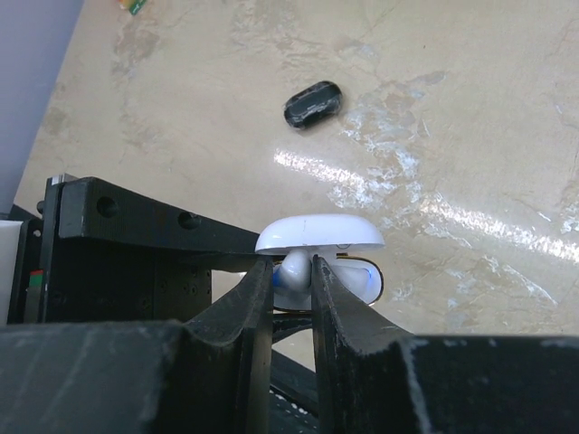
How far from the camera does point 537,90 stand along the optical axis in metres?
0.33

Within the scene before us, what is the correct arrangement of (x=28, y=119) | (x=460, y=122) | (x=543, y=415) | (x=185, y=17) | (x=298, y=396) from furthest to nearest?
1. (x=28, y=119)
2. (x=185, y=17)
3. (x=298, y=396)
4. (x=460, y=122)
5. (x=543, y=415)

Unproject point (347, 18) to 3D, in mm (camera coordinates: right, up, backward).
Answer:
(58, 232, -401)

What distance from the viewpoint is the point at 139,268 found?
0.487 ft

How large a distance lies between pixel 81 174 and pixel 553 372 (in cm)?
61.0

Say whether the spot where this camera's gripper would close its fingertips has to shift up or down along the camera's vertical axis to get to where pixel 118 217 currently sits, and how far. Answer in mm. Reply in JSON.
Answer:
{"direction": "up", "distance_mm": 20}

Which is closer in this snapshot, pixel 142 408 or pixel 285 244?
pixel 142 408

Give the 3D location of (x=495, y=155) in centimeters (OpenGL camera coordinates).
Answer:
(18.8, 6.4, -33.4)

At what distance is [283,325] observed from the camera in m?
0.15

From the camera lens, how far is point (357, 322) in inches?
3.12

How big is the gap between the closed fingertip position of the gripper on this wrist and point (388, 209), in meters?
0.24

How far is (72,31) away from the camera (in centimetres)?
57.9

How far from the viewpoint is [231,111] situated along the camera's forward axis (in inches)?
17.48

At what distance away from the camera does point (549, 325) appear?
30.5cm

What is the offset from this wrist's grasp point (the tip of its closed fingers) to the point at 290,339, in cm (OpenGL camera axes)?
(-0.5, -11.0, -23.8)

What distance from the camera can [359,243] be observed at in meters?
0.14

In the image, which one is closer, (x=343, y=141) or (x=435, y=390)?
(x=435, y=390)

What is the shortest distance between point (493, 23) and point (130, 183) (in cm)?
47.0

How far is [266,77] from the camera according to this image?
0.43m

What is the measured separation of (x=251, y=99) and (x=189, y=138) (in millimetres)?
98

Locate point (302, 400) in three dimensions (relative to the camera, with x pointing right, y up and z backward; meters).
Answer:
(0.006, -0.189, -0.374)

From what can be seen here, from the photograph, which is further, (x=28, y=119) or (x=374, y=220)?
(x=28, y=119)

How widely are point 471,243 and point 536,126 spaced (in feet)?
0.40

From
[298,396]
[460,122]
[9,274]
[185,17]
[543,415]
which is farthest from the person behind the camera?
[185,17]

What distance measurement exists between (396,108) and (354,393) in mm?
364

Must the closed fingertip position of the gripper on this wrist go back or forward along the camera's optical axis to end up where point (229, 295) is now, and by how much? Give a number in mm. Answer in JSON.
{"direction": "back", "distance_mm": 49}

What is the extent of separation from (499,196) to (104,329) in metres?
0.36
